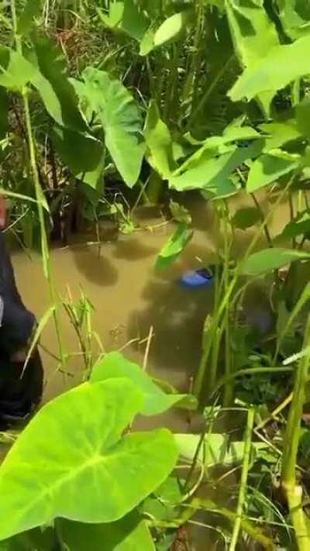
Prompt: The taro leaf located at column 117, row 122 length? Answer in a sentence.
Response: The span of the taro leaf located at column 117, row 122 along its longest direction is 0.36 metres.

Prompt: I want to know how far the taro leaf located at column 117, row 122 is from the camera. Answer in a sentence.
Response: The taro leaf located at column 117, row 122 has a depth from the camera of 4.92 metres.

